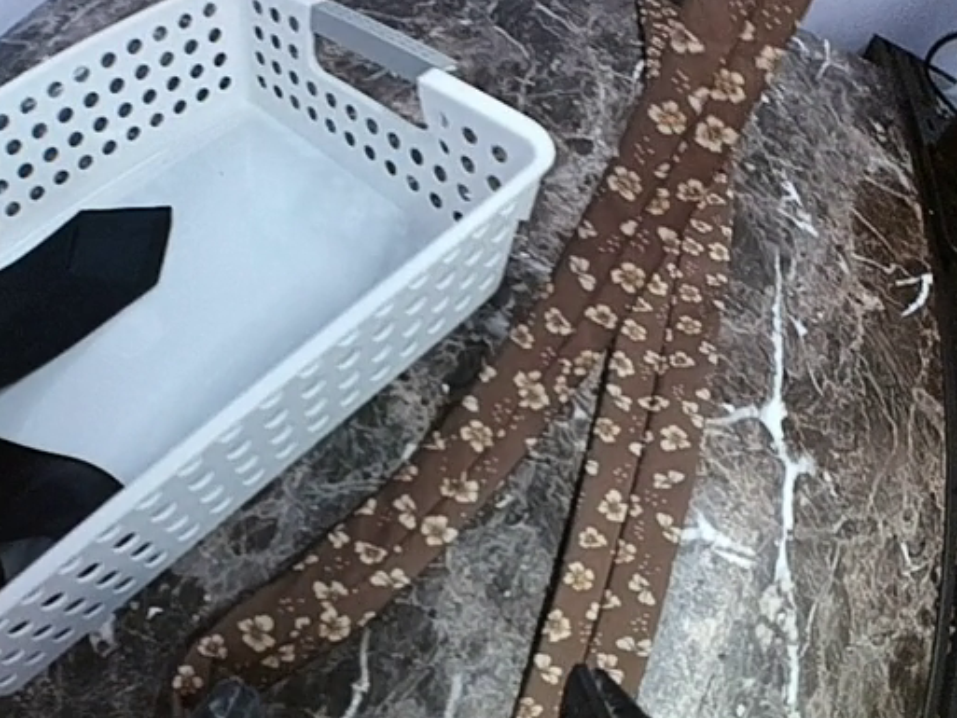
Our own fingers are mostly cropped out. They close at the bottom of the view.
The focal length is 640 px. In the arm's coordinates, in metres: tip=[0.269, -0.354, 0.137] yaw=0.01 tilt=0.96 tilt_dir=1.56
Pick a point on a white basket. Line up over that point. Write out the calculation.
White basket: pixel (323, 263)
Spot straight below the gripper: (401, 711)
Gap right in the image ≈ -0.033 m
Gap up in the image ≈ 0.184 m
Image right, in the arm's axes = (cos(yaw), sin(yaw)) = (cos(0.01), sin(0.01)) = (1.000, 0.010)
Image up, in the arm's axes = (-sin(yaw), cos(yaw)) = (-0.010, 1.000)
Move = gap right × image right + gap up × image up = -0.033 × (1.000, 0.010) + 0.184 × (-0.010, 1.000) = (-0.035, 0.184) m
New position = tip + move = (0.269, -0.354) + (-0.035, 0.184) = (0.234, -0.170) m
Distance to move = √((-0.035)² + 0.184²) = 0.187 m
Lined up before the move (within 0.02 m)? 0.187 ≥ 0.02, so no
